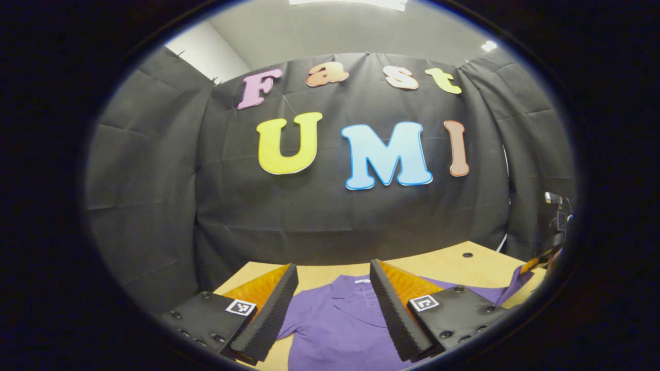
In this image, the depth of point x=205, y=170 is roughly 843 mm.
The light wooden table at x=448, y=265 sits 488 mm from the camera.
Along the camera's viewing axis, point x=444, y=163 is 663 mm out.
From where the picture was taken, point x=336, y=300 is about 411 mm away.
